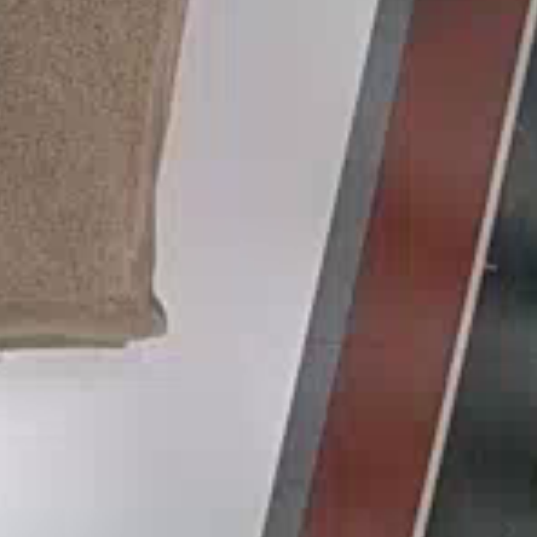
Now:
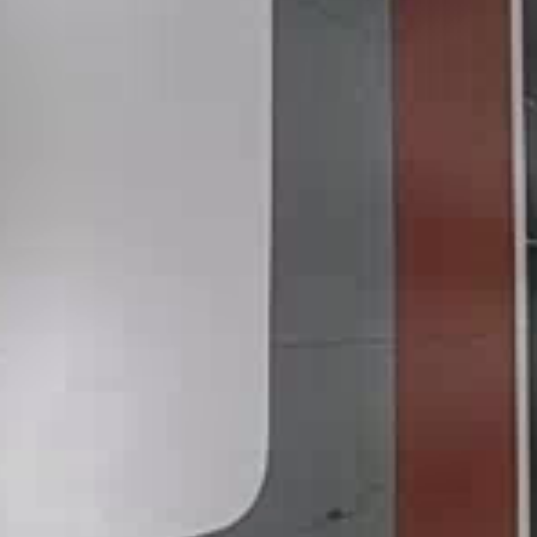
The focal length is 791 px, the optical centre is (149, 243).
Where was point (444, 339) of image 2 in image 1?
[388, 346]
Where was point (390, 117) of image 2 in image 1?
[386, 122]
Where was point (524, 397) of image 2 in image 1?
[447, 411]
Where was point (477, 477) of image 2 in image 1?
[388, 480]
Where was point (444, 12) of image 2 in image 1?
[461, 24]
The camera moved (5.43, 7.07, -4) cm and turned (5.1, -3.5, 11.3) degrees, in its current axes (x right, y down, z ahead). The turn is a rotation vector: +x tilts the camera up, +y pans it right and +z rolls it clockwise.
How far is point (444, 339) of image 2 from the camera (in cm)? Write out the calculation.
In image 1: (388, 346)
Lens distortion: small
Corrected for the turn = (388, 346) rotated by (-5.1, 3.5, -11.3) degrees = (468, 365)
Shift in y = 365 - 339 = 26 px
Pixels from centre = 365 - 243 = 122 px
Depth = (focal length · move down - pixels from centre · move ahead) / shift = (791 · 7.07 - 122 · (-4)) / 26 = (5592.37 - (-488)) / 26 = 6080.37 / 26 = 233.9 cm
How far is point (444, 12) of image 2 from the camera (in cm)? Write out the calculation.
In image 1: (461, 24)
Lens distortion: small
Corrected for the turn = (461, 24) rotated by (-5.1, 3.5, -11.3) degrees = (467, 32)
Shift in x = 467 - 444 = 23 px
Pixels from centre = 467 - 149 = 318 px
Depth = (focal length · move right - pixels from centre · move ahead) / shift = (791 · 5.43 - 318 · (-4)) / 23 = (4295.13 - (-1272)) / 23 = 5567.13 / 23 = 242.0 cm
